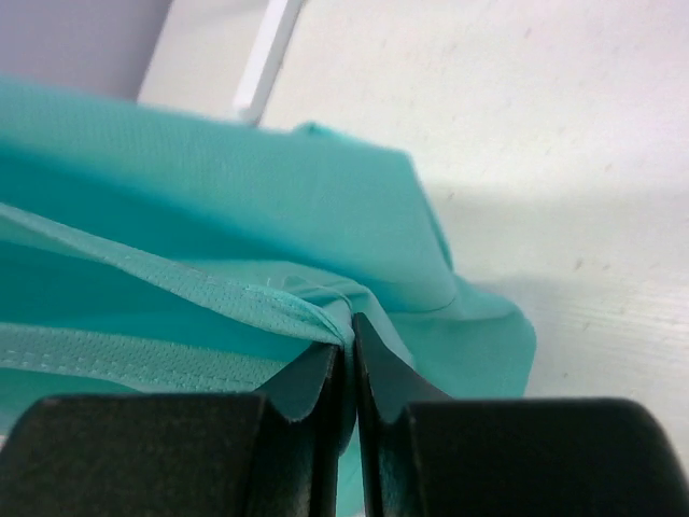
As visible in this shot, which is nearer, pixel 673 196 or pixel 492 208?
pixel 673 196

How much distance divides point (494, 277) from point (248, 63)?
1.217 feet

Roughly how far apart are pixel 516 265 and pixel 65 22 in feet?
2.31

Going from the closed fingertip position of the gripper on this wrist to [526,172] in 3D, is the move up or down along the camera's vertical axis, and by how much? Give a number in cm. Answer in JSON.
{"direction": "up", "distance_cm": 8.2}

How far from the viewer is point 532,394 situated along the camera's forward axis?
255mm

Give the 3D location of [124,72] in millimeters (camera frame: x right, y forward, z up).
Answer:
(-367, 671, 308)

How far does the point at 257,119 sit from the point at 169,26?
0.34m

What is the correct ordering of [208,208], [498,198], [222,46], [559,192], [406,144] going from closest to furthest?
[208,208], [559,192], [498,198], [406,144], [222,46]

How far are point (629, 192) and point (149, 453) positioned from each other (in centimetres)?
29.6

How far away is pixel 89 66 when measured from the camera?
630 mm

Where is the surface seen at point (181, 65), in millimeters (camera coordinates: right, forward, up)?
(-247, 603, 287)

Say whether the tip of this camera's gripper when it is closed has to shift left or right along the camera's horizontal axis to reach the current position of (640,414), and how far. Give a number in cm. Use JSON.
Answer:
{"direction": "right", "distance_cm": 2.4}

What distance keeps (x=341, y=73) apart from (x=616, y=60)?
239 millimetres

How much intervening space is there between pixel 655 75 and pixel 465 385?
0.23m

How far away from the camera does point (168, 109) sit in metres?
0.59

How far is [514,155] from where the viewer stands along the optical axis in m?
0.30

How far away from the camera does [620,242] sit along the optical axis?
0.824ft

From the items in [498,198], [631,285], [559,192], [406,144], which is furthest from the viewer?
[406,144]

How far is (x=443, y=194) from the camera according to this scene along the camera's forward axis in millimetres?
324

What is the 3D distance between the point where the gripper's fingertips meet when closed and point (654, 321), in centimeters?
18.8

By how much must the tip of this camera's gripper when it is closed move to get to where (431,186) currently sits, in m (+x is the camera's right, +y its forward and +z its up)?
(0.062, 0.182, 0.079)

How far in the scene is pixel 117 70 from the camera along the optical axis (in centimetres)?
66.3

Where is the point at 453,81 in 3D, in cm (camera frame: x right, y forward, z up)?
(8.3, 34.5, 15.1)

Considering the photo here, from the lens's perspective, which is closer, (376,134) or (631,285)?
(631,285)

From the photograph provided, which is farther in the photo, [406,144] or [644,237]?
[406,144]

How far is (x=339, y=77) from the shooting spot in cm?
42.0

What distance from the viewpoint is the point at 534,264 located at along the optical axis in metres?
0.28
